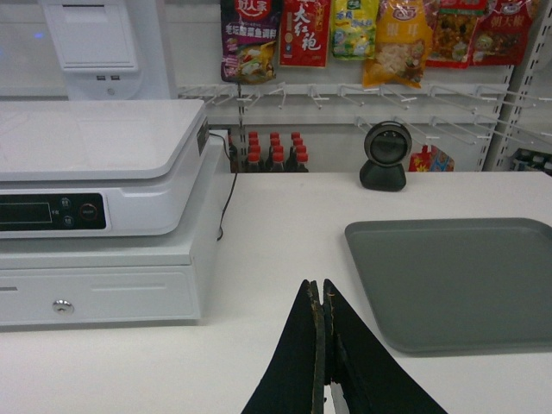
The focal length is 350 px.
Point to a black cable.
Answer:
(230, 195)

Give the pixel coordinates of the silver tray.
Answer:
(457,279)

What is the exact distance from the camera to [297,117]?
114.6cm

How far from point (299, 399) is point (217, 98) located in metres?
1.14

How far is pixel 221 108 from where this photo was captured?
112.2 cm

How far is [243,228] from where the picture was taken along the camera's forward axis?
58.7 centimetres

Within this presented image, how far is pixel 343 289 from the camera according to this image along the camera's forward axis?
45.7 centimetres

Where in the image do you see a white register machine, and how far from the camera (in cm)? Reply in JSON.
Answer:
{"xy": [96, 208], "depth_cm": 32.0}

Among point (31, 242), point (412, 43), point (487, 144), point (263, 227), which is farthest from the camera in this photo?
point (487, 144)

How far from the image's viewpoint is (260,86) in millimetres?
1079

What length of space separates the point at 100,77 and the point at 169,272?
0.41 meters

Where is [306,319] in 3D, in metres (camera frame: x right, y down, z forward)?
(0.005, 0.024, 0.081)

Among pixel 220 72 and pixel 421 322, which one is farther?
pixel 220 72

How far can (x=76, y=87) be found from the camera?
1.910 ft

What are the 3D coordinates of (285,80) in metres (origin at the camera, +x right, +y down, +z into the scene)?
(0.006, -0.429, 1.084)

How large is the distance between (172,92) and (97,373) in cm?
49.3

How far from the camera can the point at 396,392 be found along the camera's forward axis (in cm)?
6.3

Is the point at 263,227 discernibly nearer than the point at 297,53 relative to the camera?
Yes

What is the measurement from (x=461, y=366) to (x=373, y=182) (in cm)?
41.5

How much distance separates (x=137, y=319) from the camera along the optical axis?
0.39 m
